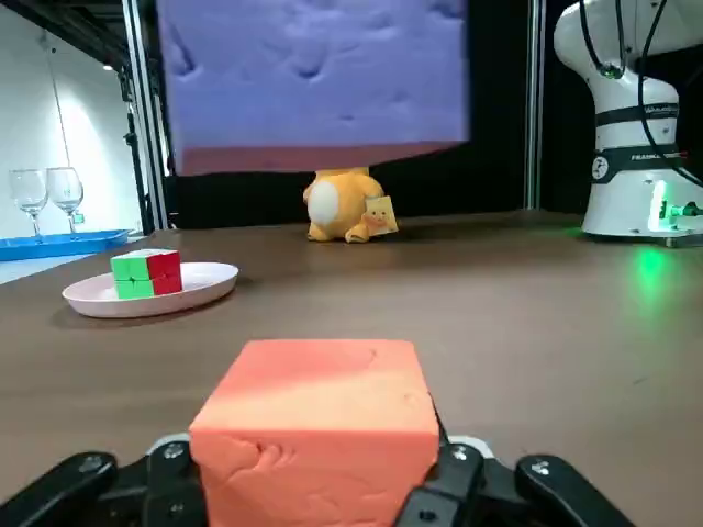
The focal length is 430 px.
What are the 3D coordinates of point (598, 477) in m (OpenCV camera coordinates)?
(0.098, 0.083, 0.168)

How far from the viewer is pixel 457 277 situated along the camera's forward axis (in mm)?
507

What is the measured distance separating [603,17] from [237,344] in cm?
71.0

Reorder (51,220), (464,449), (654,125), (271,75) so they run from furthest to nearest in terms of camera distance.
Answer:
(51,220) → (654,125) → (271,75) → (464,449)

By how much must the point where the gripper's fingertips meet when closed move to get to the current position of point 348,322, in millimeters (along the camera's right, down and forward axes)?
(4, -5, 213)

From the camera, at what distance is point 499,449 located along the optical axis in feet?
0.618

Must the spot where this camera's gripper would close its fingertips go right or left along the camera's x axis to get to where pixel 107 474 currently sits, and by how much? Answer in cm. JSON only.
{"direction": "left", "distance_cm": 4.9}

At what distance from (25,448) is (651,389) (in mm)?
326

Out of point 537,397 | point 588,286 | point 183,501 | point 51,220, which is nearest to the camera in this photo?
point 183,501

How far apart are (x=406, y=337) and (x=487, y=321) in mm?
76

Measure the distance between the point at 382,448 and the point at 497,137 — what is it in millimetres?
1376

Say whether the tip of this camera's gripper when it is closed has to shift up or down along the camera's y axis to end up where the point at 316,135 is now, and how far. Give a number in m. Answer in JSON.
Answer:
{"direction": "up", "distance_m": 0.091}

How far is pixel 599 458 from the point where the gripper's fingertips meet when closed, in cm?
11.8

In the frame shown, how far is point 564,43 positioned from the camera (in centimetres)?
70.9

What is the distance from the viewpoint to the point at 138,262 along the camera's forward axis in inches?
17.30

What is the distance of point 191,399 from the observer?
0.814ft

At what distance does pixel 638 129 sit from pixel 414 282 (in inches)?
17.99

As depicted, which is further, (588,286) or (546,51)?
(546,51)

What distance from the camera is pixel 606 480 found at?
6.54 inches

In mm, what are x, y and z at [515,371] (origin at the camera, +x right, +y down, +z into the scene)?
(100, 63, 262)

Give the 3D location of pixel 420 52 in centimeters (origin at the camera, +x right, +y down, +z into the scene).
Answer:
(2.0, -6.7, 13.0)

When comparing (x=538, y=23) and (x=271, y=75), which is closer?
(x=271, y=75)

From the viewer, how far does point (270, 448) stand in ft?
0.319

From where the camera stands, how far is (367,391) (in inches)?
4.47

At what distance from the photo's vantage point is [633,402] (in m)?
0.220

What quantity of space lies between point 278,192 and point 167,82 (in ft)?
3.917

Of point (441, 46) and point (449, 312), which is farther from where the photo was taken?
point (449, 312)
